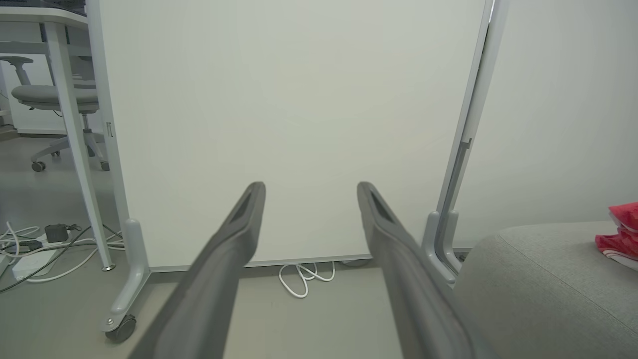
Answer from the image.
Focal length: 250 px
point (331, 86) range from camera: 65.7 cm
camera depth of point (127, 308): 60.8 cm
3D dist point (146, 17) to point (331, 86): 46.1 cm
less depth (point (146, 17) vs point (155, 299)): point (146, 17)
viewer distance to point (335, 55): 63.3 cm
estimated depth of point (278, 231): 77.2 cm
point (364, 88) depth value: 67.4 cm
